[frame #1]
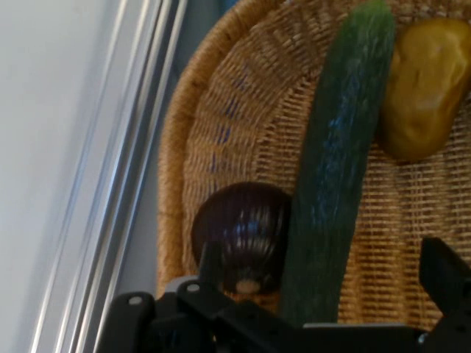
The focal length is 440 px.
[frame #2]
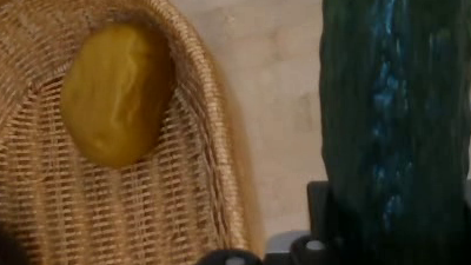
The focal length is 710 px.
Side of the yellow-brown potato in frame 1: right.
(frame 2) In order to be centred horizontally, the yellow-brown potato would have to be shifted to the right.
